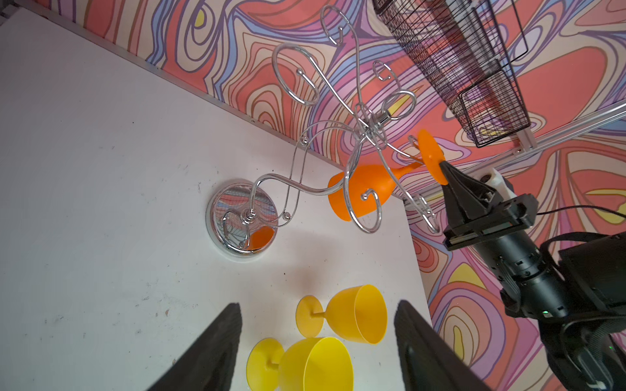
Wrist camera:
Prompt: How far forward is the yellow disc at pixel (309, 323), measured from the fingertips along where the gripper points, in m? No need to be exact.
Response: Around 0.23 m

